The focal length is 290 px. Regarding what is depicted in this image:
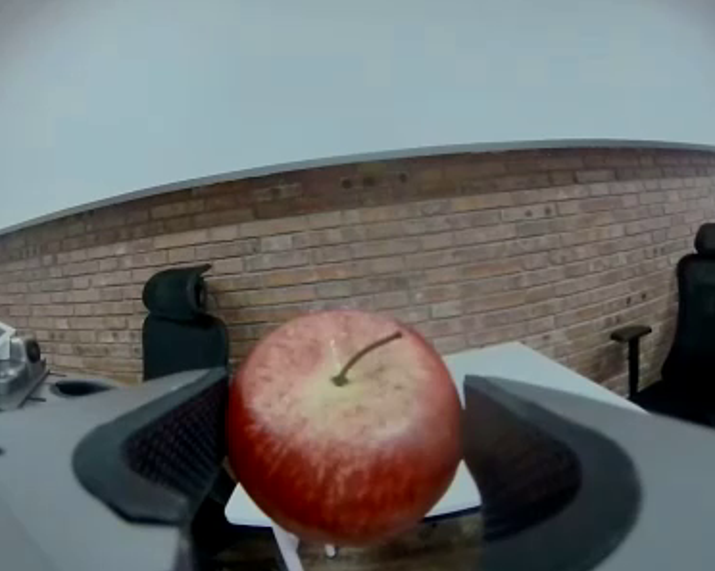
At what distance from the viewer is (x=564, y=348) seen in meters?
0.939

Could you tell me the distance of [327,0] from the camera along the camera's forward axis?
2.116 ft

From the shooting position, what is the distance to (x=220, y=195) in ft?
2.796

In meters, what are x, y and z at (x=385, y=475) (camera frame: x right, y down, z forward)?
(0.007, 0.047, 0.067)

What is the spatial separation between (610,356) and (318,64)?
1.491 m

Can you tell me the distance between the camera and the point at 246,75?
26.56 inches

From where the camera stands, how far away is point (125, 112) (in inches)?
26.38

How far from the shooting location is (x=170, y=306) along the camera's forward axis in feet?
2.376

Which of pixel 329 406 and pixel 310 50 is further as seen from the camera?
pixel 310 50

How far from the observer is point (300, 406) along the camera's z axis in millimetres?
74

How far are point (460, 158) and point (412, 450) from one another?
3.129ft

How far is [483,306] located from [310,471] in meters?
0.943

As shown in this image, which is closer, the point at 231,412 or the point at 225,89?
the point at 231,412

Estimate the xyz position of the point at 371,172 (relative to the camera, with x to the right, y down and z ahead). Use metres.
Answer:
(0.045, -0.350, 0.852)

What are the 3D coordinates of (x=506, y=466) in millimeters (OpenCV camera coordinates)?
(39, 50, 69)

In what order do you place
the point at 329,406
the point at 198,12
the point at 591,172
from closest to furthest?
the point at 329,406
the point at 198,12
the point at 591,172

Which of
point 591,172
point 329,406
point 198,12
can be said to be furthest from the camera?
point 591,172

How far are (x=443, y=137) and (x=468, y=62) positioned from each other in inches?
11.02

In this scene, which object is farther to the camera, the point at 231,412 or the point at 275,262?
the point at 275,262

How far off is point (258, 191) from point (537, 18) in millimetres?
1171

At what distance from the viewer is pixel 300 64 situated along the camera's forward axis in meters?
0.677

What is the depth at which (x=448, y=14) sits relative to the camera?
666 mm

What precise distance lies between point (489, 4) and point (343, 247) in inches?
38.88
